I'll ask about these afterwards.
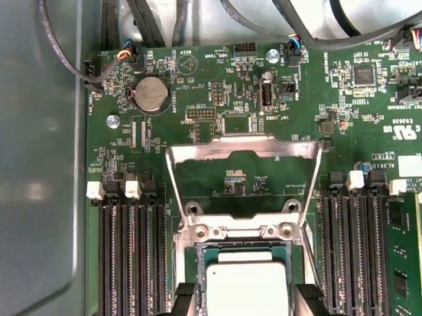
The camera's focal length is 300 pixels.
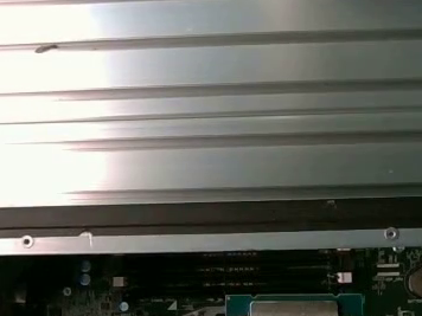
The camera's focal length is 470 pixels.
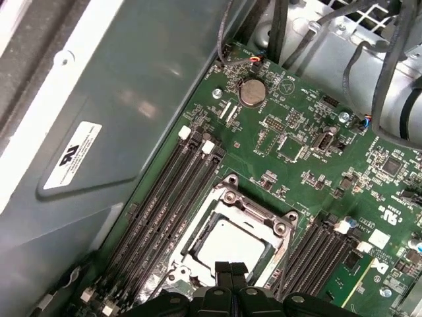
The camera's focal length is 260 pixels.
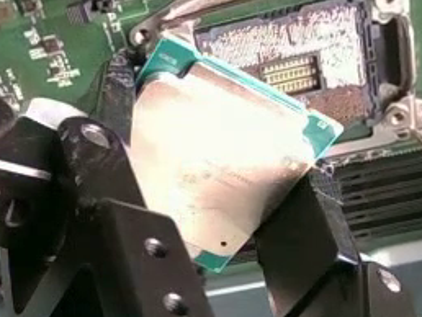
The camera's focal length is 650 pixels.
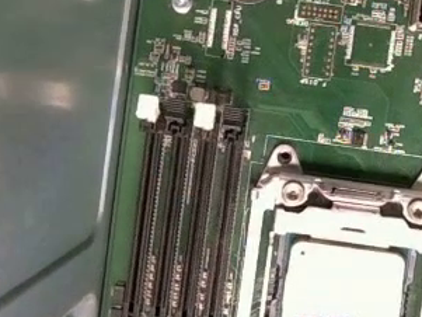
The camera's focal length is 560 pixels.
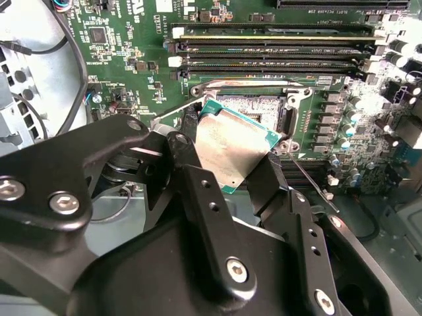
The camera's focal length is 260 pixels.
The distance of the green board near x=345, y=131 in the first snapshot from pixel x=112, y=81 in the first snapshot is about 14.0cm.
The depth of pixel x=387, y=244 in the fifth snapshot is 19.8cm.
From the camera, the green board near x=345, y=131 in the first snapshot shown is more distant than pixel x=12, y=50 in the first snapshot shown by 3.9cm.
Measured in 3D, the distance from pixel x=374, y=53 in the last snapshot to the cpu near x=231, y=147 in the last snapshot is 13.5cm.
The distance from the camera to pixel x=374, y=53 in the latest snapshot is 18.7cm.
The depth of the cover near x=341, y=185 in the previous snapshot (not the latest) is 19.9cm.
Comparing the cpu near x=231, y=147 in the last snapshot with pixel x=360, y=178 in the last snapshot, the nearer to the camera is the cpu near x=231, y=147 in the last snapshot.
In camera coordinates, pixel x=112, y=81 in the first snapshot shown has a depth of 18.3cm.
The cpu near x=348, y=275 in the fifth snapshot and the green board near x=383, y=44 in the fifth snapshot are 8.6cm apart.
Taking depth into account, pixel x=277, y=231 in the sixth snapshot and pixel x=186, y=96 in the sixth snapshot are 15.3cm apart.
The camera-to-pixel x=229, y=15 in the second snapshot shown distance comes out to 37.3cm.
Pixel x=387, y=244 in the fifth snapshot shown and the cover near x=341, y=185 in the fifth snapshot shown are 2.7cm apart.
